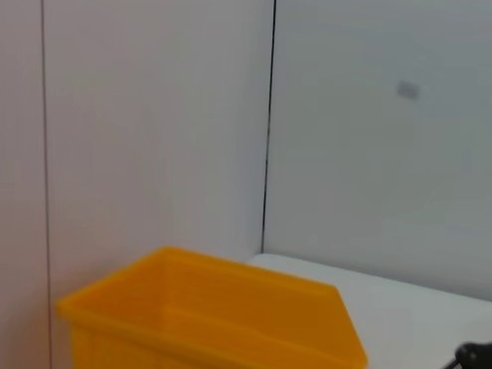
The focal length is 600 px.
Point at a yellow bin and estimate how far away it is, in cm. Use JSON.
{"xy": [182, 311], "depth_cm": 58.7}
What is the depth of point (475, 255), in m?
0.812
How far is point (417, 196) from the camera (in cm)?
82.5
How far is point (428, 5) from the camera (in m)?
0.780
